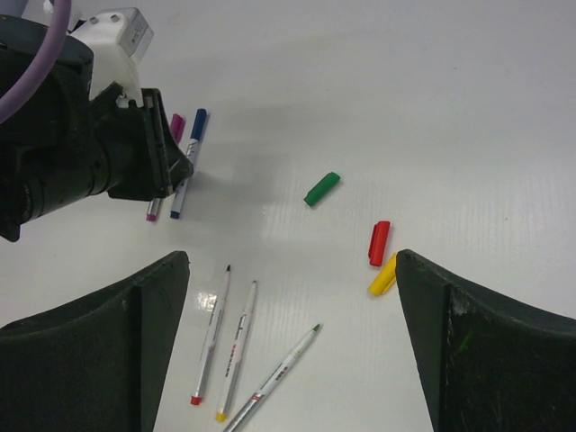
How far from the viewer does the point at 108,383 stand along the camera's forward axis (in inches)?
3.39

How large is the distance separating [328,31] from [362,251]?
27.4 cm

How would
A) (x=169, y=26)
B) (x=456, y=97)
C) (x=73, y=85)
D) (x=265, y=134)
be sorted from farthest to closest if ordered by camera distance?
(x=169, y=26)
(x=265, y=134)
(x=456, y=97)
(x=73, y=85)

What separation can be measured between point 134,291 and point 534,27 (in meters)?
0.426

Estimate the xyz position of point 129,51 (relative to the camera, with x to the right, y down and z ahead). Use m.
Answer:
(-0.127, -0.130, 0.269)

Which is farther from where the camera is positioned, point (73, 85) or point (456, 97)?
point (456, 97)

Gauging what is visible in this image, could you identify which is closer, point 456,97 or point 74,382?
point 74,382

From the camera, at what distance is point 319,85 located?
40.2 cm

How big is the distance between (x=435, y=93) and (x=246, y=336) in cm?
30.5

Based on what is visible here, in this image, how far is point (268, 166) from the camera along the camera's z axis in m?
0.391

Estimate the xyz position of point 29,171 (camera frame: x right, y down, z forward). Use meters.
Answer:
(-0.157, -0.029, 0.207)

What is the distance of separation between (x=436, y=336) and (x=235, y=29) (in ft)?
1.596

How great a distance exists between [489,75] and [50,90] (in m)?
0.365

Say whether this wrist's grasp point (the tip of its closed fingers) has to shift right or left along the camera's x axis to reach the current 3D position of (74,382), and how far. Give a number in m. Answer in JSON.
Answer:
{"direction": "left", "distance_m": 0.045}

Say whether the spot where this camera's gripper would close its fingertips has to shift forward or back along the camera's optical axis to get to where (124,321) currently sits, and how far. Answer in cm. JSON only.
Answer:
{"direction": "back", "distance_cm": 5.5}

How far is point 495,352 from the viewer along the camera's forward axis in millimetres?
76

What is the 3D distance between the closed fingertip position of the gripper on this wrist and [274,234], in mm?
215

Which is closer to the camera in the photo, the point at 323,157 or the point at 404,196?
the point at 404,196

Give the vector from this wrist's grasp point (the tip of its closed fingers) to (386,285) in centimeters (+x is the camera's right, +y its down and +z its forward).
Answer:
(8.3, 4.1, 16.1)

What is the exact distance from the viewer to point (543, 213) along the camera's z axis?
11.46 inches

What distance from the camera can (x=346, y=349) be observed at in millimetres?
308

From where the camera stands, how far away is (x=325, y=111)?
1.278ft

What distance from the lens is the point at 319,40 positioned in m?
0.423

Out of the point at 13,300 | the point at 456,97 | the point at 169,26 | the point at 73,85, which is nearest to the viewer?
the point at 73,85

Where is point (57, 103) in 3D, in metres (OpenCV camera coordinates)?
(-0.135, -0.067, 0.199)

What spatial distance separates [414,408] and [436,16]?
1.281 feet

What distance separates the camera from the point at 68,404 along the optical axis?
0.072 m
